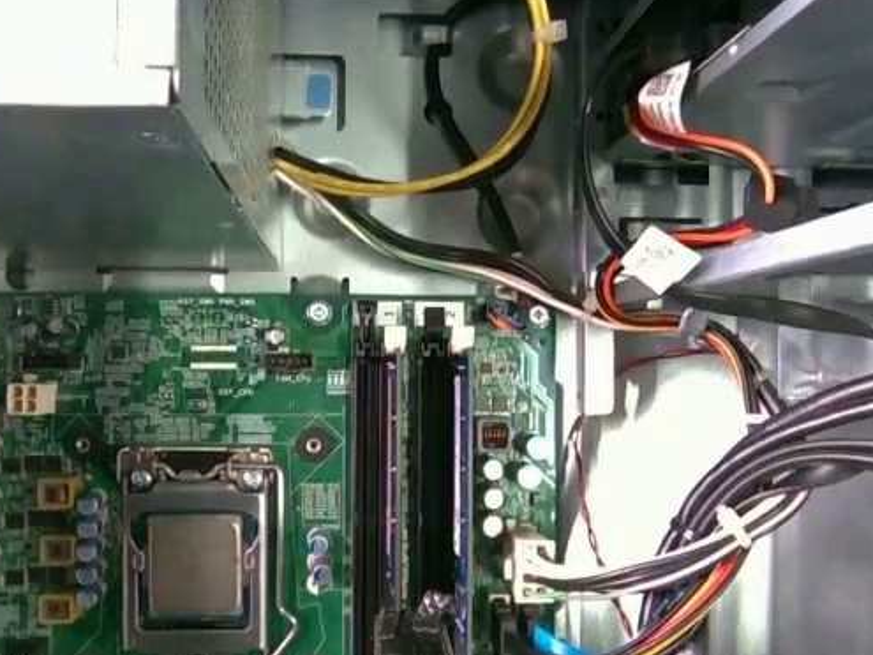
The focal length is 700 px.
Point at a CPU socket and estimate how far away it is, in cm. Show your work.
Location: (196, 564)
Opposite edges: (126, 558), (272, 558)
Apparent size = 272 - 126 = 146 px
Physical size ~ 4.6 cm
Depth = focal length * physical size / apparent size = 700 * 4.6 / 146 = 22.1 cm
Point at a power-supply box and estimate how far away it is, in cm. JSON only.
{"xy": [0, 90], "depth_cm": 8.7}
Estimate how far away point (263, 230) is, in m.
0.190
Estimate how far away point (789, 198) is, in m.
0.159
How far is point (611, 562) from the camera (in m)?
0.246
